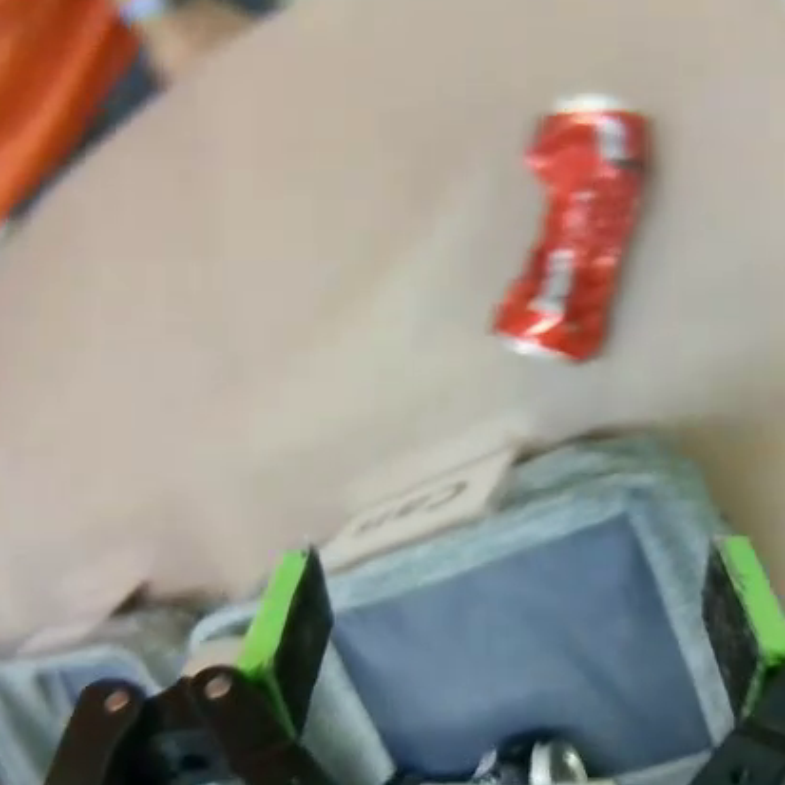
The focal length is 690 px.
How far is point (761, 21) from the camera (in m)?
0.322
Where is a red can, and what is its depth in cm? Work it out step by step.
Location: (569, 251)
Opposite edges: (549, 356), (600, 98)
Span in the image = sqrt((600 - 549)^2 + (356 - 98)^2) = 263 px
Physical span ≈ 12.5 cm
Distance from the camera = focal length * physical span / span in the image = 690 * 12.5 / 263 = 32.8 cm
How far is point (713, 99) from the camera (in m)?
0.333
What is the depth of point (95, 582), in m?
0.495
